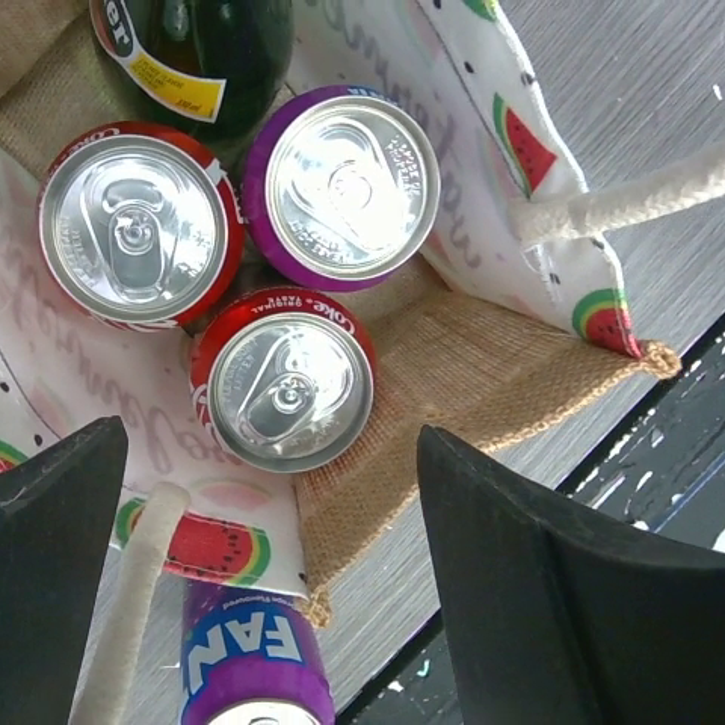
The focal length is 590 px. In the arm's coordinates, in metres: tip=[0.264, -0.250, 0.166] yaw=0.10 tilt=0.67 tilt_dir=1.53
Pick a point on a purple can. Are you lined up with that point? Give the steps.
Purple can: at (249, 648)
Going straight down, the gripper lands at: (257, 391)
Offset right in the image ≈ -0.001 m
Offset up in the image ≈ -0.116 m
Image right, in the arm's axes = (cos(yaw), sin(yaw)) = (cos(0.10), sin(0.10)) = (0.995, 0.100)
Image up, in the arm's axes = (-sin(yaw), cos(yaw)) = (-0.100, 0.995)
Move = offset right × image right + offset up × image up = -0.001 × (0.995, 0.100) + (-0.116) × (-0.100, 0.995) = (0.011, -0.116) m
Goal = tip + move = (0.264, -0.250) + (0.011, -0.116) = (0.275, -0.366) m
Length of the move = √(0.011² + (-0.116)²) = 0.117 m
Lined up (within 0.02 m)? 0.117 ≥ 0.02, so no
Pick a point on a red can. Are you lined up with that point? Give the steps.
Red can: at (283, 378)
Going straight down, the gripper lands at: (257, 391)
Offset right in the image ≈ 0.008 m
Offset up in the image ≈ 0.004 m
Image right, in the arm's axes = (cos(yaw), sin(yaw)) = (cos(0.10), sin(0.10)) = (0.995, 0.100)
Image up, in the arm's axes = (-sin(yaw), cos(yaw)) = (-0.100, 0.995)
Move = offset right × image right + offset up × image up = 0.008 × (0.995, 0.100) + 0.004 × (-0.100, 0.995) = (0.008, 0.005) m
Goal = tip + move = (0.264, -0.250) + (0.008, 0.005) = (0.272, -0.245) m
Length of the move = √(0.008² + 0.005²) = 0.009 m
Lined up (within 0.02 m)? 0.009 < 0.02, so yes
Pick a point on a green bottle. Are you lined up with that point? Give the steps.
Green bottle: at (206, 61)
Going straight down, the gripper lands at: (257, 391)
Offset right in the image ≈ -0.015 m
Offset up in the image ≈ 0.095 m
Image right, in the arm's axes = (cos(yaw), sin(yaw)) = (cos(0.10), sin(0.10)) = (0.995, 0.100)
Image up, in the arm's axes = (-sin(yaw), cos(yaw)) = (-0.100, 0.995)
Move = offset right × image right + offset up × image up = -0.015 × (0.995, 0.100) + 0.095 × (-0.100, 0.995) = (-0.024, 0.093) m
Goal = tip + move = (0.264, -0.250) + (-0.024, 0.093) = (0.240, -0.157) m
Length of the move = √((-0.024)² + 0.093²) = 0.096 m
Lined up (within 0.02 m)? 0.096 ≥ 0.02, so no
